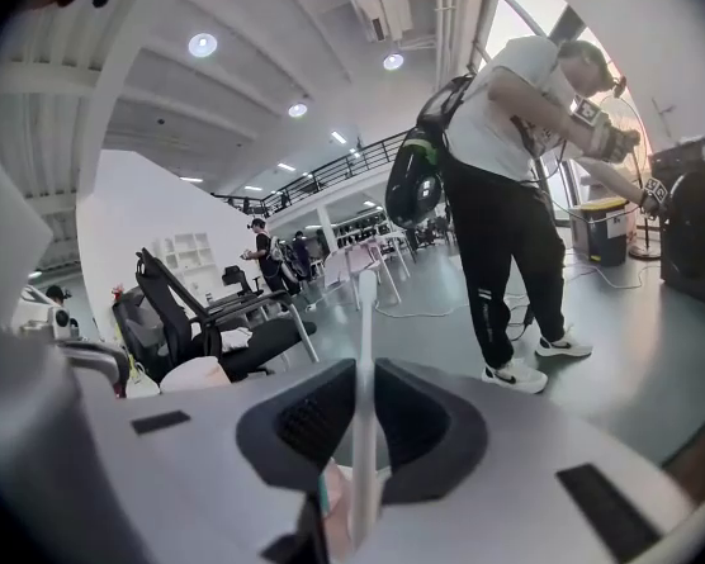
Of point (193, 192) and point (212, 127), which has the smaller depth? Answer: Point (193, 192).
what's the gap in depth from point (448, 342) to point (345, 337) Answer: About 2.0 feet.
Find the depth of point (273, 95). Answer: About 12.2 feet.
What distance separates point (469, 214) from the camera? Answer: About 1.9 feet.
So is point (454, 320) further from the camera than 7 feet, would you say? Yes or no? Answer: No.
Next, the distance between point (469, 214) and point (454, 320). Answer: About 3.3 feet.
Let me check the distance from point (448, 342) to point (345, 337). Answer: About 3.0 feet.
